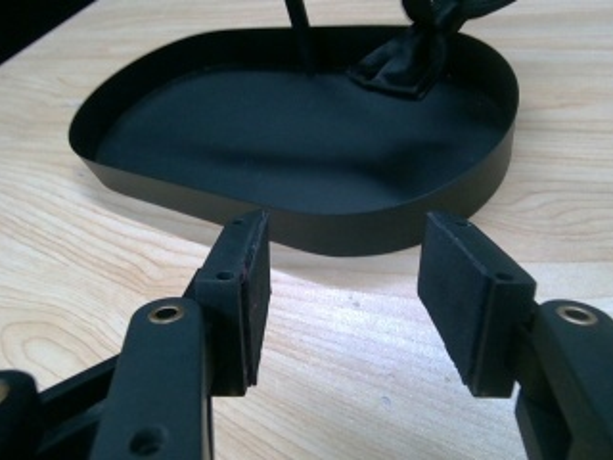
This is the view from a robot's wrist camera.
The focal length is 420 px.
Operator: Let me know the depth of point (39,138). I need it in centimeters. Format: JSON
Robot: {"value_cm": 36.1}
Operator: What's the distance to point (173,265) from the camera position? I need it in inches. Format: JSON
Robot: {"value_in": 8.6}
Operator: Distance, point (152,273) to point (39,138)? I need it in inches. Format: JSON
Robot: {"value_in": 9.1}
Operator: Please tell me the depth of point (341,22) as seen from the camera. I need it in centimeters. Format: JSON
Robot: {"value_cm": 35.5}
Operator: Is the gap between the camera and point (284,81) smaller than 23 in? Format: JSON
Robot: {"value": true}
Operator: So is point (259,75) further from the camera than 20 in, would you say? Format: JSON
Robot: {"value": false}
